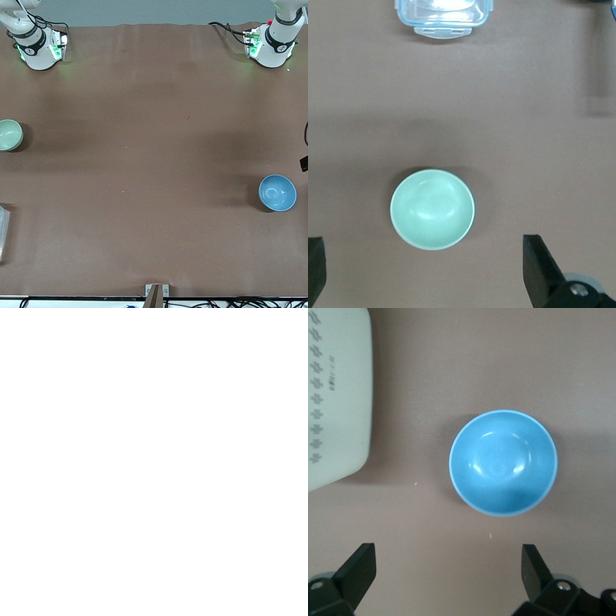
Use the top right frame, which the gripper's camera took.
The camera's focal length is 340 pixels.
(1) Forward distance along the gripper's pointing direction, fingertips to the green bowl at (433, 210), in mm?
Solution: Looks like 403 mm.
